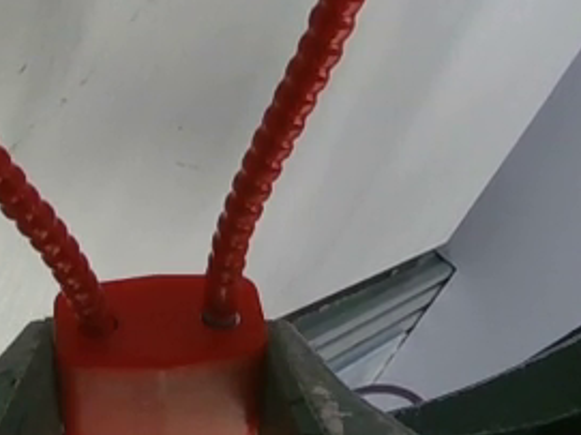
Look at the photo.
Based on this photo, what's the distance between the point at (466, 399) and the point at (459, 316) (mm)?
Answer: 538 mm
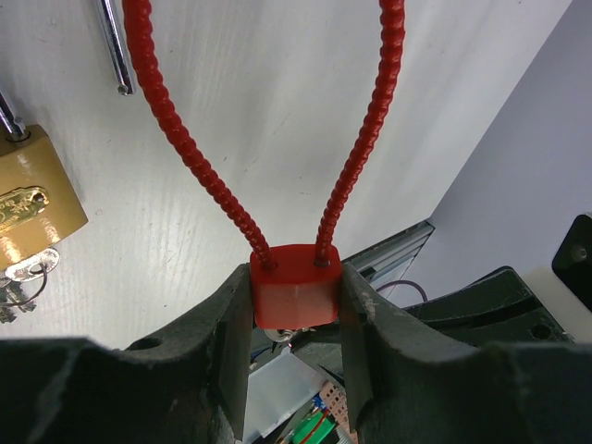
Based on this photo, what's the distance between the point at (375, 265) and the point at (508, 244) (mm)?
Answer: 235 mm
